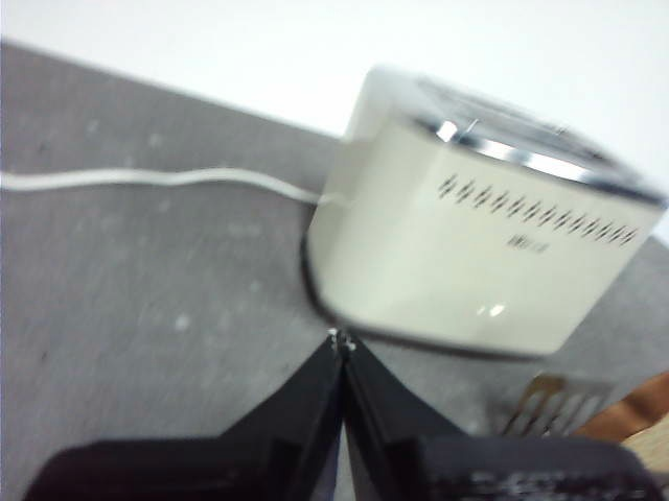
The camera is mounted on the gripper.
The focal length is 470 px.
- I'd like to know how much farther pixel (532, 248) is than pixel (182, 416) from where the camera is. Tell me briefly.
- Depth-wise, pixel (532, 248) exceeds pixel (182, 416) by 7.0 cm.
- Give the depth of pixel (305, 216) relative to the camera. Tell me briefly.
- The z-distance from the camera to pixel (305, 216) is 52.8 cm.
- In this image, which is closer: pixel (137, 17) or pixel (144, 129)? Tell me briefly.
- Comparing pixel (137, 17) and pixel (144, 129), the smaller distance from the camera belongs to pixel (144, 129).
- If I'm looking through this camera, how far away is pixel (397, 427)? Tell me briefly.
- The camera is separated from pixel (397, 427) by 8.2 cm.
- Pixel (121, 444) — depth? Tell me briefly.
- Seen from the camera, pixel (121, 444) lies at a depth of 5.7 cm.
- Estimate the distance that separates pixel (397, 427) and pixel (144, 129). Tell me briefly.
- Straight-line distance, pixel (397, 427) to pixel (144, 129): 57.9 cm.
